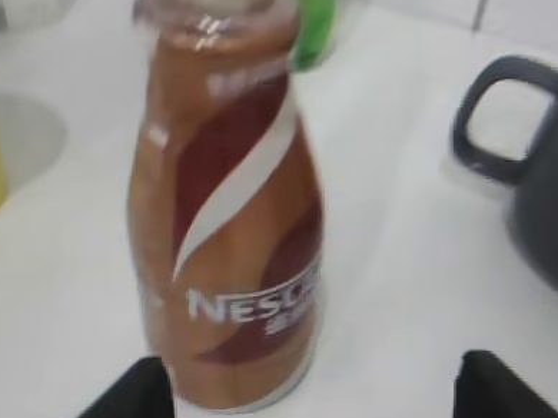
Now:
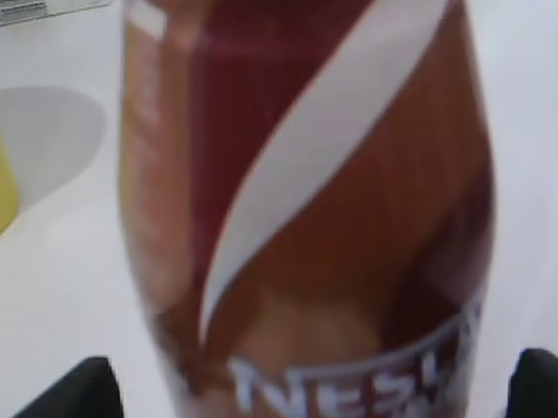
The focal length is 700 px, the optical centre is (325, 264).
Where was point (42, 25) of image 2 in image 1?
[8, 40]
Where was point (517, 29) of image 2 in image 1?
[377, 67]
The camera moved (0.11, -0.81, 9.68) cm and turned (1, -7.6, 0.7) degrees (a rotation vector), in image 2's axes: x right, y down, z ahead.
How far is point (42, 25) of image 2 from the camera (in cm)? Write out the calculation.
In image 1: (8, 40)
Lens distortion: small
With the camera's turn undone = (8, 40) rotated by (-1, 7.6, -0.7) degrees = (113, 67)
Parallax in x = 113 − 42 = 71 px
Pixels from centre = 113 − 325 = -212 px
Depth = (focal length × move right − pixels from centre × move ahead) / parallax = (700 × 0.11 − (-212) × 9.68) / 71 = (77 − (-2052.16)) / 71 = 2129.16 / 71 = 30.0 cm
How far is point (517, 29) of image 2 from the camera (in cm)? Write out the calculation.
In image 1: (377, 67)
Lens distortion: small
With the camera's turn undone = (377, 67) rotated by (-1, 7.6, -0.7) degrees = (469, 75)
Parallax in x = 469 − 517 = -48 px
Pixels from centre = 469 − 325 = 144 px
Depth = (focal length × move right − pixels from centre × move ahead) / parallax = (700 × 0.11 − 144 × 9.68) / (-48) = (77 − 1393.92) / (-48) = -1316.92 / (-48) = 27.4 cm
